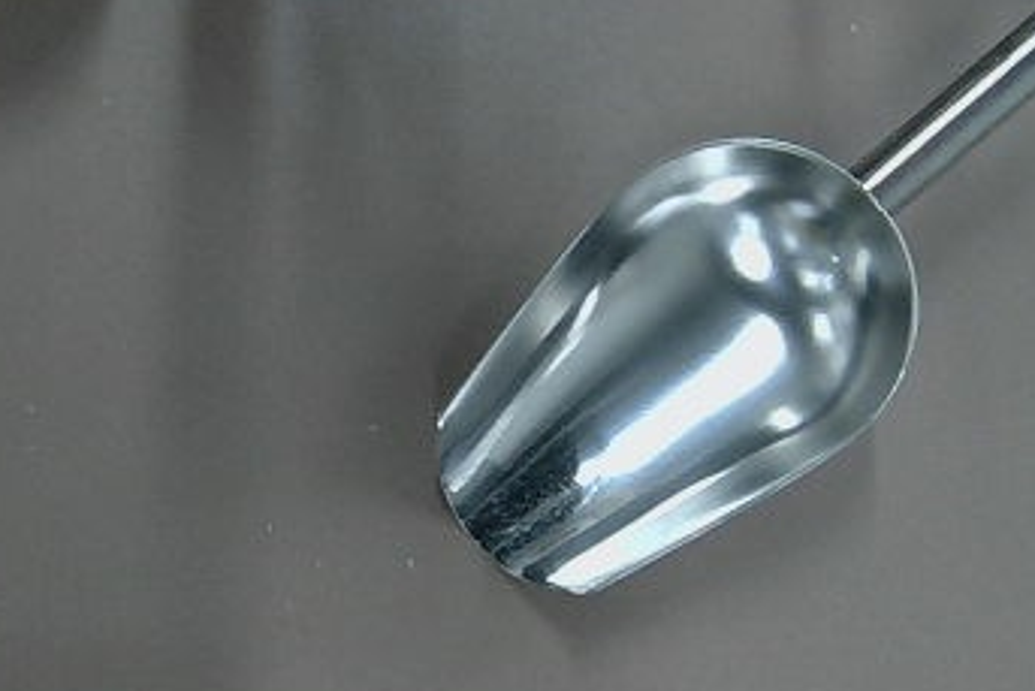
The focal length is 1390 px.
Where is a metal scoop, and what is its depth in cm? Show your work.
Pixel: (716, 339)
Edge pixels: (710, 145), (895, 391)
Span in pixels = sqrt((895 - 710)**2 + (391 - 145)**2) = 308 px
Real span ~ 8.8 cm
Distance from the camera = focal length * real span / span in pixels = 1390 * 8.8 / 308 = 39.7 cm
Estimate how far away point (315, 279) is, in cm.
43.8
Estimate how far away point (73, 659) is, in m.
0.417
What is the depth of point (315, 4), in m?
0.453
